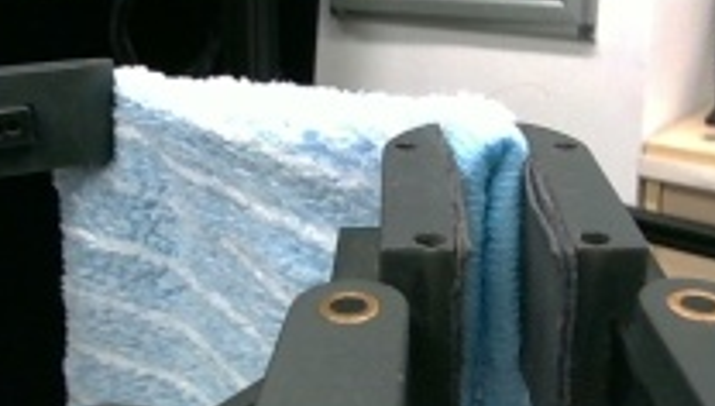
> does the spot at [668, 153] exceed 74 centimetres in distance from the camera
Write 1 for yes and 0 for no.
1
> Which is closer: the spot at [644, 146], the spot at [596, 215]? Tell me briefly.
Looks like the spot at [596, 215].
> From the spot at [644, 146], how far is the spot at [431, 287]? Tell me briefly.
The distance is about 131.8 centimetres.
